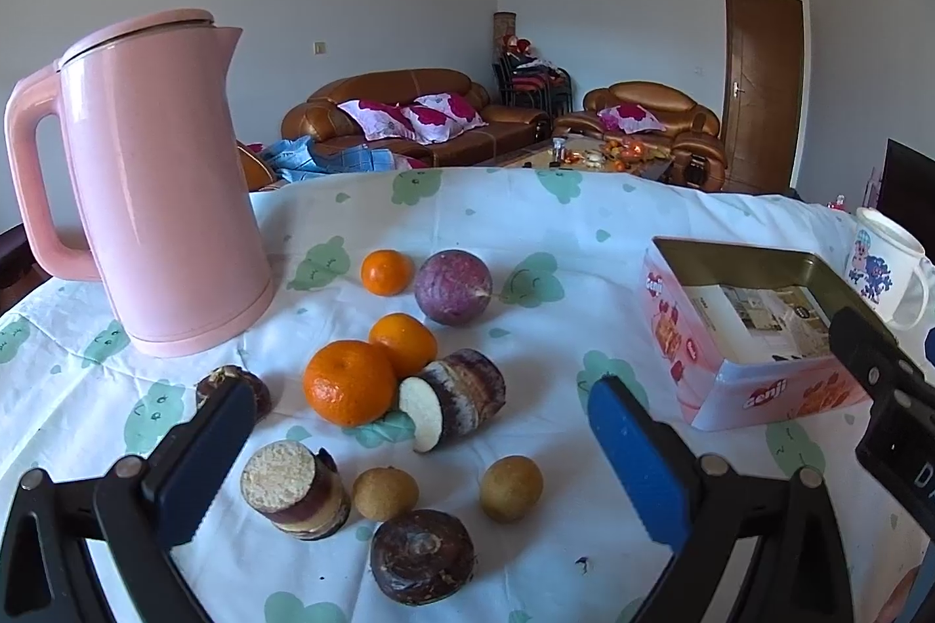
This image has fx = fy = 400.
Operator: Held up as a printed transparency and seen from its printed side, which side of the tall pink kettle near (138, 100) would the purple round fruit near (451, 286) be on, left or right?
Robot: right
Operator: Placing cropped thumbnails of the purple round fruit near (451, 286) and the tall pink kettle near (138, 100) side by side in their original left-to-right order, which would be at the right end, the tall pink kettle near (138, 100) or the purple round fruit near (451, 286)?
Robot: the purple round fruit
